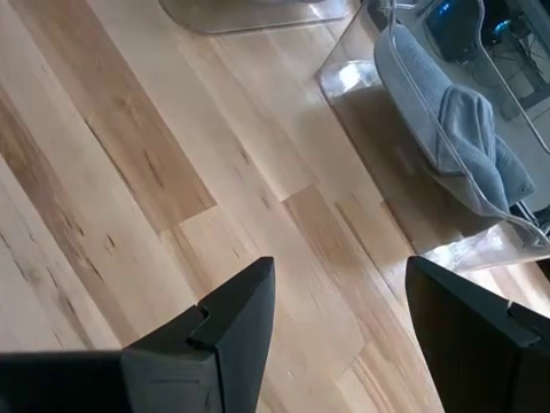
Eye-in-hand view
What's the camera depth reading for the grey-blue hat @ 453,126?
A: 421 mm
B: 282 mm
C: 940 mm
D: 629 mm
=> B: 282 mm
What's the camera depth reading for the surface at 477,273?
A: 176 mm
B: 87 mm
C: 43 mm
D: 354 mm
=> D: 354 mm
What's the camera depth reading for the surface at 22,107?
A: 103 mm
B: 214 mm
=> B: 214 mm
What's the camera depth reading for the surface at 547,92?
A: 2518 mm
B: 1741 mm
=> A: 2518 mm
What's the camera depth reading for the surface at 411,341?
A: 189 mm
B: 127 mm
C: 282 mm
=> C: 282 mm
